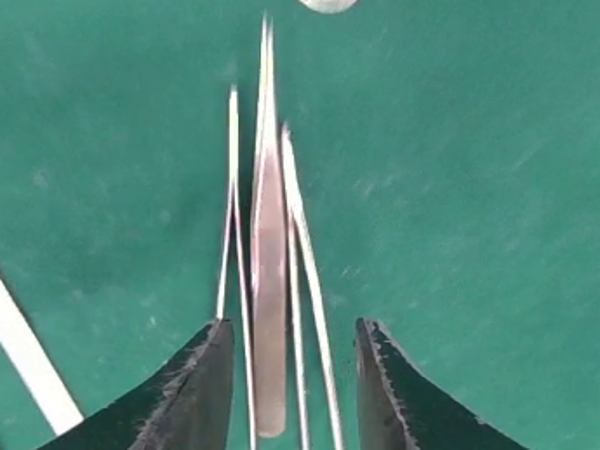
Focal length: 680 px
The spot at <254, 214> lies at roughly 20.2 centimetres from the camera.
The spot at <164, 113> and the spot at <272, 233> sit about 4.7 centimetres from each other.
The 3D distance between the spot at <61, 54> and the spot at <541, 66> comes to 13.6 centimetres.
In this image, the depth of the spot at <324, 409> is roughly 22.8 centimetres.
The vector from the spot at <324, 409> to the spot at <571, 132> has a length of 12.0 centimetres.
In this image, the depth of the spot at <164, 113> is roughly 19.1 centimetres.
